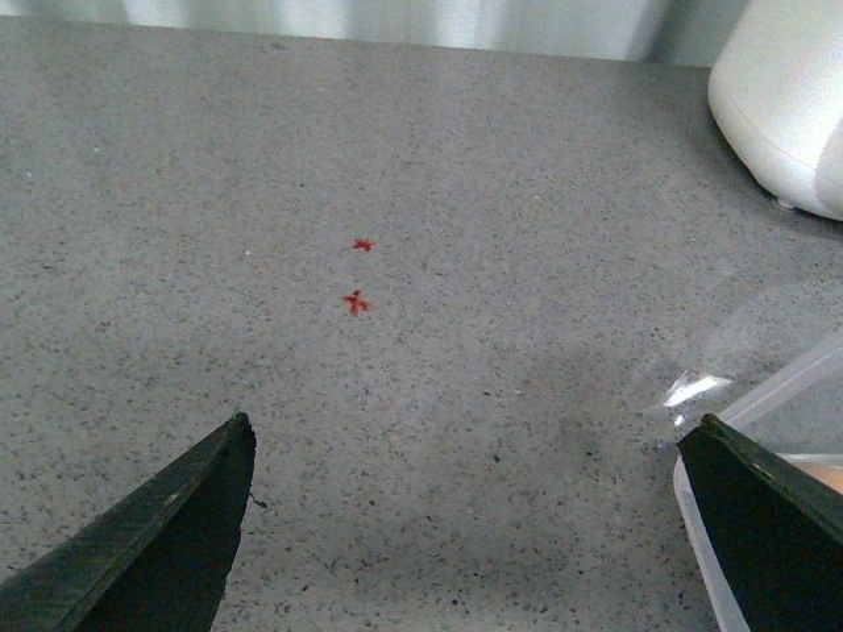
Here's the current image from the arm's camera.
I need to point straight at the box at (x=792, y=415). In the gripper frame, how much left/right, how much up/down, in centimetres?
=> 18.0 centimeters to the right / 10.3 centimeters down
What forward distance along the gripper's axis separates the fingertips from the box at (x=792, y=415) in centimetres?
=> Approximately 12.8 centimeters
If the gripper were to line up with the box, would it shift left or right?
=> Right
